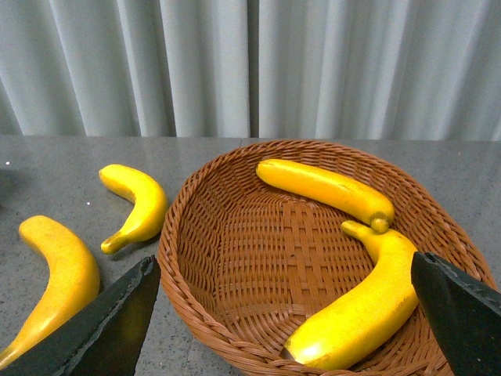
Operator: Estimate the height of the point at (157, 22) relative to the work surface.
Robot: Around 207mm.
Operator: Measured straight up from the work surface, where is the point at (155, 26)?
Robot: Around 201mm.
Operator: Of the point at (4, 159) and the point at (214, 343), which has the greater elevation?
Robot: The point at (214, 343).
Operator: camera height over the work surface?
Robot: Around 232mm.
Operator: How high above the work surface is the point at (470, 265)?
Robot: Around 65mm.
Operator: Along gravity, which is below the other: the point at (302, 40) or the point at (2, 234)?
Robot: The point at (2, 234).
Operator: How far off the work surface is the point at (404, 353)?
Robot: Around 24mm.
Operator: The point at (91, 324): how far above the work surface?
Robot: Around 171mm.
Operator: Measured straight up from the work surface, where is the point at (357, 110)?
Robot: Around 47mm.
